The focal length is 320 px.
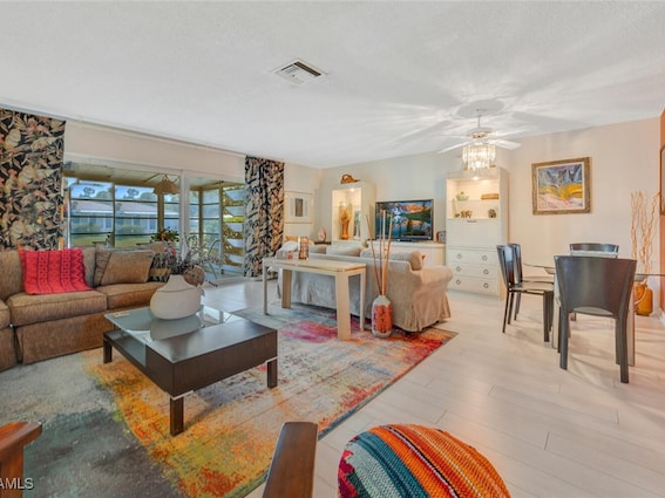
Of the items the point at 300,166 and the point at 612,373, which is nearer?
the point at 612,373

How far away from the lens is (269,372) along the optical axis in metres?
2.15

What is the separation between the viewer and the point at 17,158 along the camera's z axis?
12.5 feet

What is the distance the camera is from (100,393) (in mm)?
2070

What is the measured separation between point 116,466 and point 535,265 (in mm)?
3515

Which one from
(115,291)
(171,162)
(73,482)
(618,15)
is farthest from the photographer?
(171,162)

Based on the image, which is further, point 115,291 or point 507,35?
point 115,291

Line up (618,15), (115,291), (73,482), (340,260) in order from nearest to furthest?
(73,482)
(618,15)
(115,291)
(340,260)

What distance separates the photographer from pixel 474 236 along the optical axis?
17.2ft

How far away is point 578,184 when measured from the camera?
4.68m

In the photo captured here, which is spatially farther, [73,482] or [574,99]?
[574,99]

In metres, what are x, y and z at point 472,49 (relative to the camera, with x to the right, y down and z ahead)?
(1.10, -1.57, 2.54)

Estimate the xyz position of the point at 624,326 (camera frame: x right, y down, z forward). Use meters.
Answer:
(2.04, 0.54, 2.27)

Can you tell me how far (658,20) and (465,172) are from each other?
310 centimetres

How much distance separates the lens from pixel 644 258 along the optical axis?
422 cm

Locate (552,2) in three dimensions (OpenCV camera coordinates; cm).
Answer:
(139, -155, 204)

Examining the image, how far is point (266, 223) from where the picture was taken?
651cm

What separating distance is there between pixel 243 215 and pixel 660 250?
20.9 ft

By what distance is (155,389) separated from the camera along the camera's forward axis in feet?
6.93

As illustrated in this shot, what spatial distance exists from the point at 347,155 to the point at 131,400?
17.7 feet

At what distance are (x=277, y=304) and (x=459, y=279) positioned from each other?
302 centimetres

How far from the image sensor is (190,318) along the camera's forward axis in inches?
96.9

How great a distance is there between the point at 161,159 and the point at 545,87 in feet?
17.2
